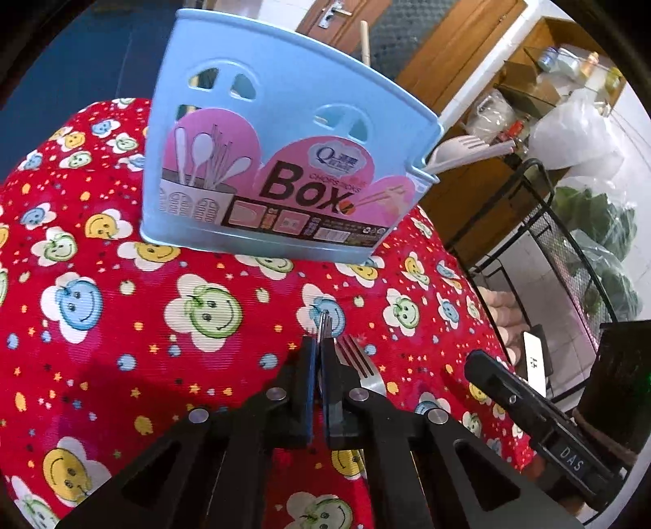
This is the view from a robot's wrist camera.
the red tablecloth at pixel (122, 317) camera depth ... 9.3 centimetres
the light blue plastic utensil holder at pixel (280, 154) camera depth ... 11.1 centimetres
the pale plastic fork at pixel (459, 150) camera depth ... 15.2 centimetres
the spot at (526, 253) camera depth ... 51.0 centimetres
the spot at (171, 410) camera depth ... 8.8 centimetres
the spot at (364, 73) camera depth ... 8.3 centimetres
